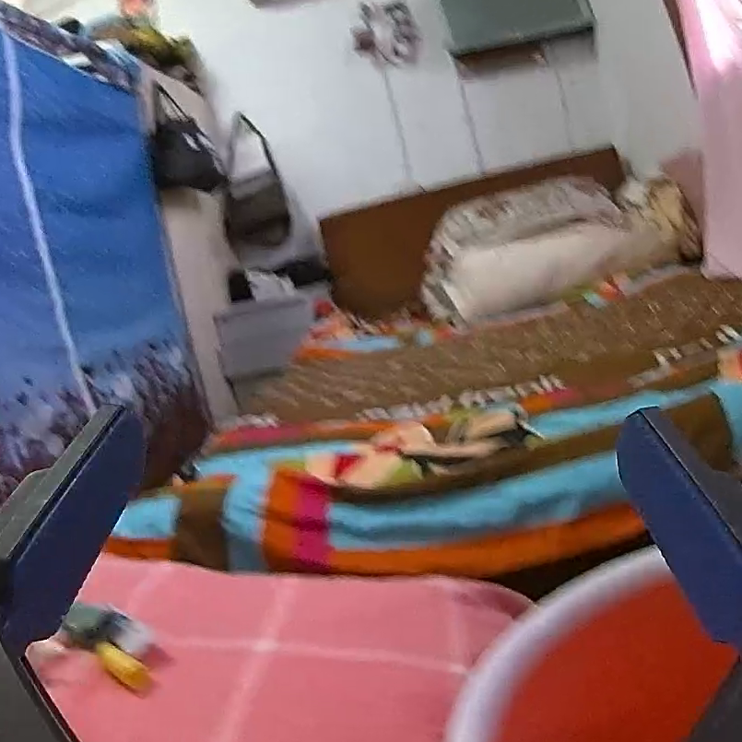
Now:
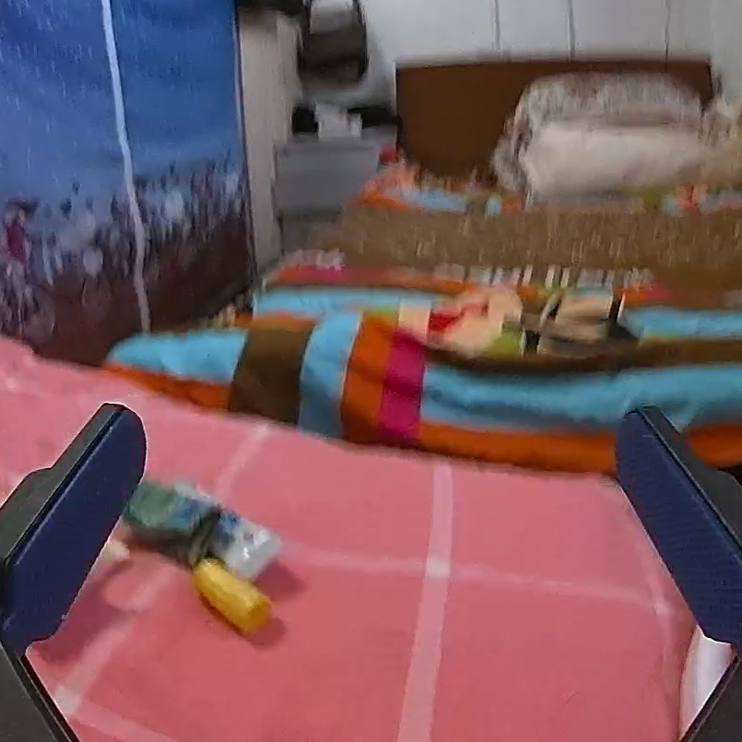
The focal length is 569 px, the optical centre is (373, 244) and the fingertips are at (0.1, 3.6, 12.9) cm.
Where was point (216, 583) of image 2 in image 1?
[112, 658]
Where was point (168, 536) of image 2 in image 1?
[85, 634]
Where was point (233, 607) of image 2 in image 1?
[122, 671]
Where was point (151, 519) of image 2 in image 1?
[75, 625]
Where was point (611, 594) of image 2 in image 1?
[388, 658]
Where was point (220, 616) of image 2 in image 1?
[113, 677]
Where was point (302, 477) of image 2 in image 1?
[187, 592]
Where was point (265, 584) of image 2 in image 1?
[145, 659]
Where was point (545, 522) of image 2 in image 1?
[365, 612]
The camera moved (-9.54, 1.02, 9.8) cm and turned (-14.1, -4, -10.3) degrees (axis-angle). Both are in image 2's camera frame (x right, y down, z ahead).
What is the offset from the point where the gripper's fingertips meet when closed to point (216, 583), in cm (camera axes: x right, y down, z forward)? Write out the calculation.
Same point in image 1: (112, 658)
Lens distortion: too large to triangulate
Estimated depth ≈ 16.8 cm
Right of the camera ≈ -5.5 cm
Down from the camera ≈ 11.9 cm
Offset = (right, down, depth) - fingertips = (-5.5, 11.9, 16.8) - (0.1, 3.6, 12.9) = (-5.6, 8.3, 3.9) cm
Between the fingers? no
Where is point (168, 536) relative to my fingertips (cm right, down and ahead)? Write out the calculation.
Same point in image 1: (85, 634)
Lens distortion: too large to triangulate
Estimated depth ≈ 19.4 cm
Right of the camera ≈ -8.2 cm
Down from the camera ≈ 11.6 cm
Offset = (right, down, depth) - fingertips = (-8.2, 11.6, 19.4) - (0.1, 3.6, 12.9) = (-8.3, 8.0, 6.5) cm
Between the fingers? no
